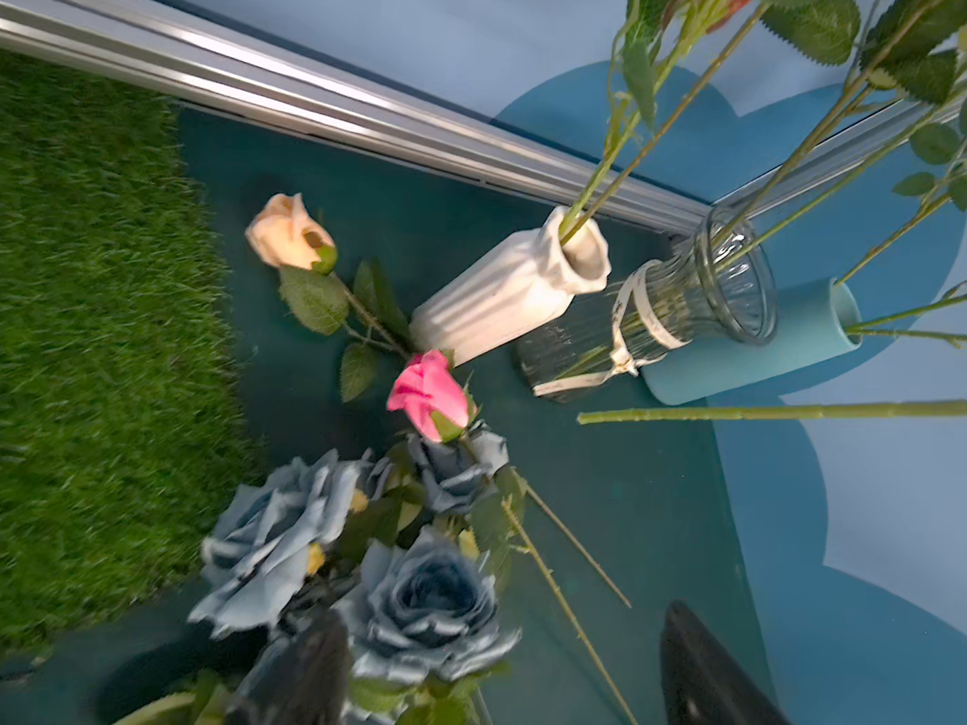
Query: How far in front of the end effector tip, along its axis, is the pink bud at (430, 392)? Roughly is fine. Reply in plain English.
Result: The pink bud at (430, 392) is 0.18 m ahead.
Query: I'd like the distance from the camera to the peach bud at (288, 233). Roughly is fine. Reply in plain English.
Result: Around 0.31 m.
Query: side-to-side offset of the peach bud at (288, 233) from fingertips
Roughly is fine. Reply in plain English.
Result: Looks like 0.14 m to the left.
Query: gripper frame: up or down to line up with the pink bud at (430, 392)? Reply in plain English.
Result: Move the gripper down.
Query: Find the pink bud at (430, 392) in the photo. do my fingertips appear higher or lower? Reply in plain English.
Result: The fingertips are lower in the photo.
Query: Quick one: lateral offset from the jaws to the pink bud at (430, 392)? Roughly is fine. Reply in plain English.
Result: Should be 0.05 m to the left.
